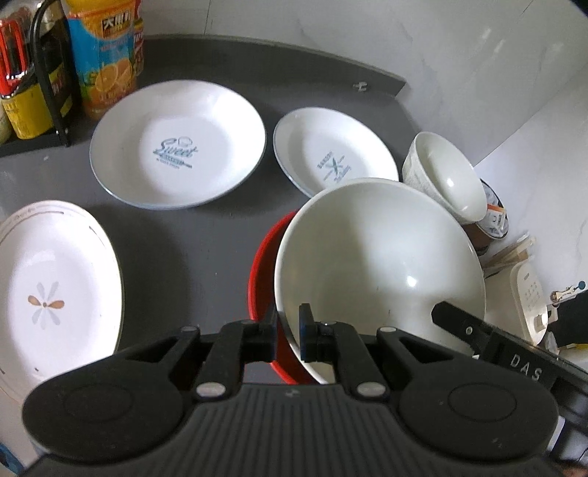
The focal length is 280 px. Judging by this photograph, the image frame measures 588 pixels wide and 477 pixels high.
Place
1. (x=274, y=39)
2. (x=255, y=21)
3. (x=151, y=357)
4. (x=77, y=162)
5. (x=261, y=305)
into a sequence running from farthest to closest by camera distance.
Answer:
(x=274, y=39)
(x=255, y=21)
(x=77, y=162)
(x=261, y=305)
(x=151, y=357)

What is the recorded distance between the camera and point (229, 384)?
61mm

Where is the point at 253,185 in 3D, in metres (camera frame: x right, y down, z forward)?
(-0.046, -0.071, 0.313)

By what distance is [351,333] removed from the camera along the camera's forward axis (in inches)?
3.73

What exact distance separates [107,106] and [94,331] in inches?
10.84

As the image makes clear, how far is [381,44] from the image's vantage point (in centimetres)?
40.9

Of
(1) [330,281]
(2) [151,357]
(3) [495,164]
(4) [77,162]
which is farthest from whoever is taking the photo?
(3) [495,164]

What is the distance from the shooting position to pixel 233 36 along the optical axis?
36.5cm

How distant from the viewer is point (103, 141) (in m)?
0.244

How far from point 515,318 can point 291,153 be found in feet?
1.788

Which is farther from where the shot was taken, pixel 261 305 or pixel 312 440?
pixel 261 305

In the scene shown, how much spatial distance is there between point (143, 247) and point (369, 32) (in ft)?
1.705

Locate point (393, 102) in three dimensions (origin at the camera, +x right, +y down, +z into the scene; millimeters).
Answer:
(224, -317, 513)

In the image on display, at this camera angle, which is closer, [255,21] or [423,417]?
[423,417]

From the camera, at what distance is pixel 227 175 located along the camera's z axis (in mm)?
294

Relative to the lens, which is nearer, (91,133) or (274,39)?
(91,133)

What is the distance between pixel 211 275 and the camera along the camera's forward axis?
0.851 feet

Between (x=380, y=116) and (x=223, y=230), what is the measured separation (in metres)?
0.383

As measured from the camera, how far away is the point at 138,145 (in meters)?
0.283

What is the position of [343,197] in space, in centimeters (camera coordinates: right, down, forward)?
(3.5, -3.3, 18.2)

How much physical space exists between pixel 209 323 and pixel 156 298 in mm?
57

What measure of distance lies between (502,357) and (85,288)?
1.074 feet

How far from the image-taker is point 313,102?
0.416 meters
